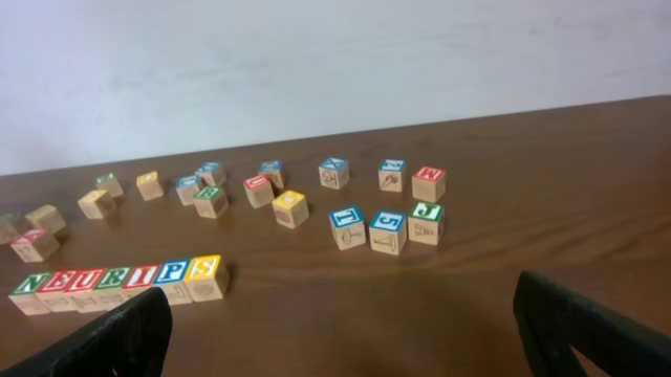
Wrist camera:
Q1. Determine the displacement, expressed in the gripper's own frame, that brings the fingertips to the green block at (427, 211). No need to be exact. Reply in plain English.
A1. Measured from the fingertips in the gripper frame, the green block at (427, 211) lies 4 inches right, 4 inches down and 9 inches forward.

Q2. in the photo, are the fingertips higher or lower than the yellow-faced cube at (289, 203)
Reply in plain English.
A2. In the photo, the fingertips appear lower than the yellow-faced cube at (289, 203).

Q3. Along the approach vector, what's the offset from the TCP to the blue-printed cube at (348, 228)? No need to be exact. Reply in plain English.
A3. Moving straight along its axis, the tool tip reaches the level of the blue-printed cube at (348, 228) after 9 inches.

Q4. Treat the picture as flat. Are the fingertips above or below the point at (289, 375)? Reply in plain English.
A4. In the picture, the fingertips are above the point at (289, 375).

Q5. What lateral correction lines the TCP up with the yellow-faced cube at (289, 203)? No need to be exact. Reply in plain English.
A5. The lateral shift required before the jaws line up with the yellow-faced cube at (289, 203) is 2 inches left.

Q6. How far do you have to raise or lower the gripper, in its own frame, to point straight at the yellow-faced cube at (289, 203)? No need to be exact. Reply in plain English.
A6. The gripper's vertical error to the yellow-faced cube at (289, 203), expressed in its own frame, is 4 inches down.

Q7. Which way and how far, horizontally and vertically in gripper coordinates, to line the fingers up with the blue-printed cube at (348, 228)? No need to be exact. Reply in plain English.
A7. The in-plane displacement from the gripper axis to the blue-printed cube at (348, 228) amounts to 1 inch right and 4 inches down.

